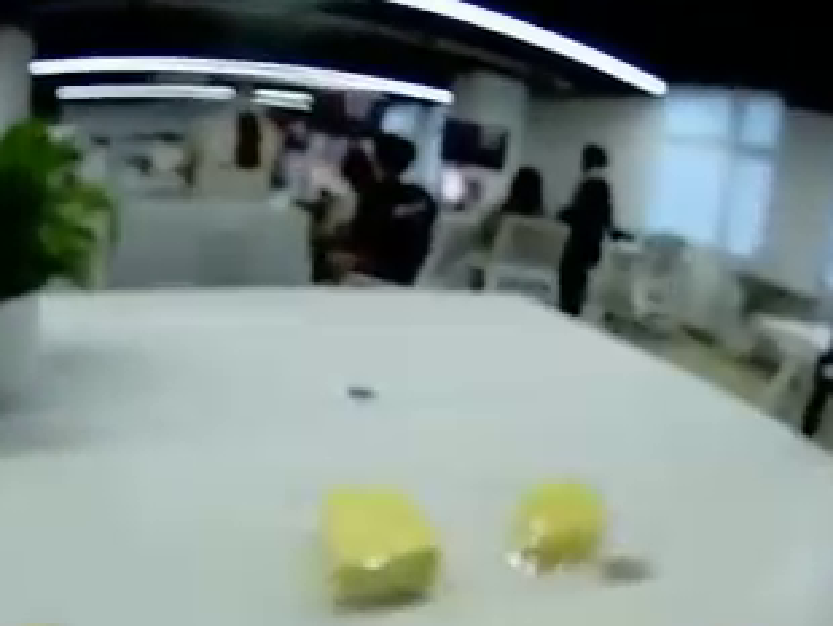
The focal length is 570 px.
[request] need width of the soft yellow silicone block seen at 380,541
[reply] 7.3 centimetres
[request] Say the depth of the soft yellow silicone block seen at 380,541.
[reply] 36.4 centimetres
